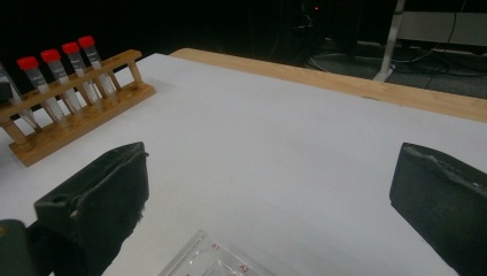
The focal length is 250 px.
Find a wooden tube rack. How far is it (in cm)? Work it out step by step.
Position in the image: (32, 146)
Opposite edges: (67, 83), (90, 130)
Size in pixels = √((90 - 67)² + (130 - 83)²) = 52 px
Real size ≈ 8.3 cm
Distance from the camera = focal length × real size / size in pixels = 250 × 8.3 / 52 = 39.9 cm
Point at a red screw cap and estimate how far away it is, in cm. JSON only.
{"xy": [49, 54], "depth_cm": 34.9}
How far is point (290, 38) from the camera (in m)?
1.601
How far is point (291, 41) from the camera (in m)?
1.650
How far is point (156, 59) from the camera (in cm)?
64.6
